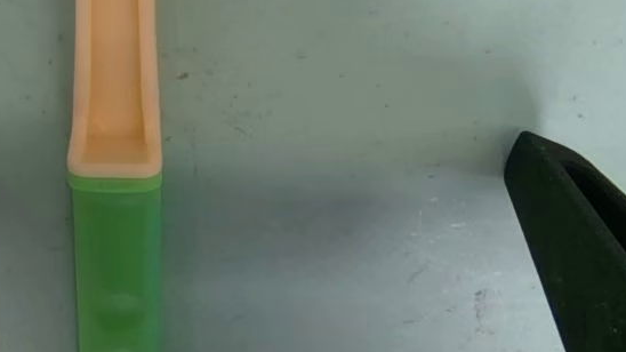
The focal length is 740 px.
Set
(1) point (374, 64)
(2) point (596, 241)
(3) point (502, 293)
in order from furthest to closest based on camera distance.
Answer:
(3) point (502, 293) → (1) point (374, 64) → (2) point (596, 241)

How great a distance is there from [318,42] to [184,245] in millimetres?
41

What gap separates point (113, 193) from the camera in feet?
0.359

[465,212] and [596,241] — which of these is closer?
[596,241]

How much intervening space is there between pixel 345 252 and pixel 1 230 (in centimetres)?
6.0

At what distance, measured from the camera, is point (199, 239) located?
0.417 feet

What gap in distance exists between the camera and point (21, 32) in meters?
0.107

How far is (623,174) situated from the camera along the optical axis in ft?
0.449

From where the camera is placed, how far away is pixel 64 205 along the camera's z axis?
4.72 inches

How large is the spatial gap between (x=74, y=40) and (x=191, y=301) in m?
0.051

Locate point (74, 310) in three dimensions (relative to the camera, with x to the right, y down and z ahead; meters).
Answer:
(-0.043, 0.024, 0.129)

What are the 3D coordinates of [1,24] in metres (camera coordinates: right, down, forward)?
(-0.047, -0.023, 0.106)

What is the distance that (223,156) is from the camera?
12.2 centimetres

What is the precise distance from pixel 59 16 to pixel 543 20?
0.240ft

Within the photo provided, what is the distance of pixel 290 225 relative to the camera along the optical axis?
129mm

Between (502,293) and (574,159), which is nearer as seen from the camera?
(574,159)

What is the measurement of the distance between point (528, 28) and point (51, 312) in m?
0.092

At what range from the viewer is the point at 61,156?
11.6cm

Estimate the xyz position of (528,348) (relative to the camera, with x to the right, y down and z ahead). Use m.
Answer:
(0.039, 0.032, 0.149)

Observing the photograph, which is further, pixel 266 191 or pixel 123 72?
pixel 266 191

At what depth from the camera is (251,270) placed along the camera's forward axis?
0.132 metres

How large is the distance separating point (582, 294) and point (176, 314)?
0.066 metres

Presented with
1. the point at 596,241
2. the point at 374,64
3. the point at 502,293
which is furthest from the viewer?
the point at 502,293
